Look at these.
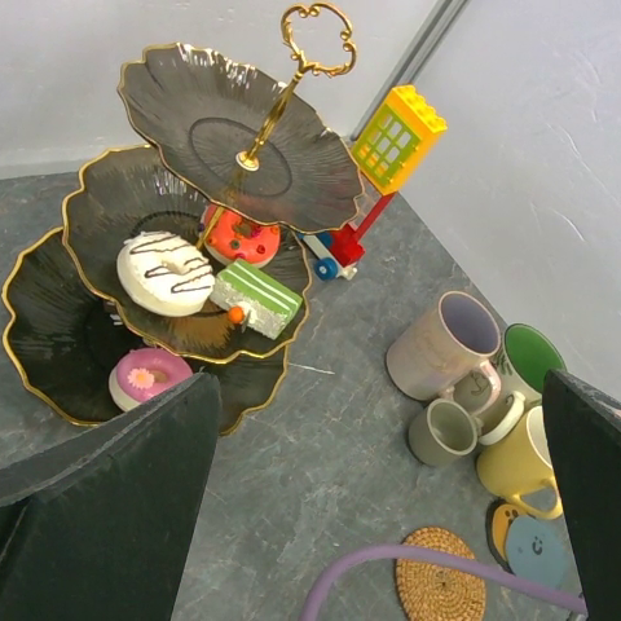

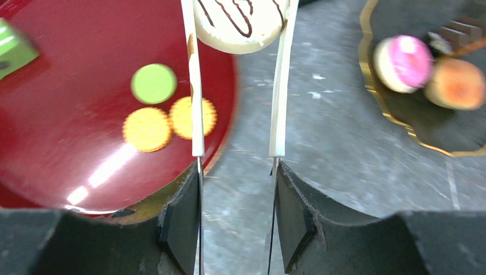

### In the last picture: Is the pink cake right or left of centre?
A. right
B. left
A. right

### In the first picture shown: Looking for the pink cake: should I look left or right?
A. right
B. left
B. left

